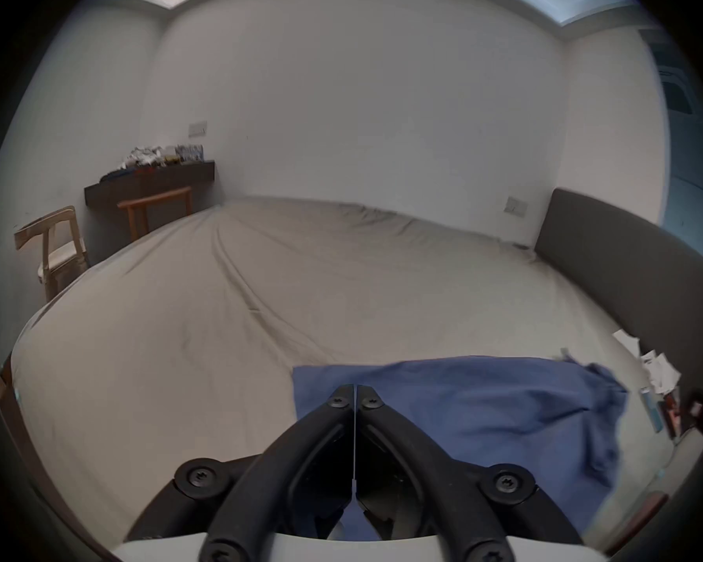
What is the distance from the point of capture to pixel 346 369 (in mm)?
286

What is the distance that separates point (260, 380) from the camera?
252mm

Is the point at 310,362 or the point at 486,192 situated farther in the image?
the point at 486,192

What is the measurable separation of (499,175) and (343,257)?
1179 mm

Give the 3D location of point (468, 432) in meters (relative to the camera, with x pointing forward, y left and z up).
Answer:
(0.205, -0.142, -0.184)

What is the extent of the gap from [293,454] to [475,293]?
2.009 ft

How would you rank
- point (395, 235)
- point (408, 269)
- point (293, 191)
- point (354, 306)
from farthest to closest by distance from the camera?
point (293, 191) > point (395, 235) > point (408, 269) > point (354, 306)

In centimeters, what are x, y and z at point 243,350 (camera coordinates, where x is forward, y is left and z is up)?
(28.9, 15.8, -9.9)

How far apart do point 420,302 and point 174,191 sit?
125.6 cm

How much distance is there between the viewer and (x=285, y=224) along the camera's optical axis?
0.816 meters

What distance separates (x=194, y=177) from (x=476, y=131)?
1696 mm

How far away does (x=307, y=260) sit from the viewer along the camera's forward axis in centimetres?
56.9

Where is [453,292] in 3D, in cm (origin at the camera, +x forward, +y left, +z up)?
(53.3, -26.3, -2.9)

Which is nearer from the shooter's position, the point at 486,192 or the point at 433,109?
the point at 433,109

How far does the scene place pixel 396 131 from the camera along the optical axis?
1.045 meters

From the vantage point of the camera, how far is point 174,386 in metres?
0.210

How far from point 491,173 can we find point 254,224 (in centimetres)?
131.9

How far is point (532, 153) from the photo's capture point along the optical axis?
95.3 centimetres

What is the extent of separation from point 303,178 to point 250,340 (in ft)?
3.791

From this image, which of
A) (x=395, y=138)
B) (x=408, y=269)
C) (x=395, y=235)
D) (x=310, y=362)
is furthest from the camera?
(x=395, y=138)

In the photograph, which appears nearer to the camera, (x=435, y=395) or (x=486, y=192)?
(x=435, y=395)

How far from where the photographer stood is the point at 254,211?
95.0 centimetres

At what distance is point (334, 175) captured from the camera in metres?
1.199
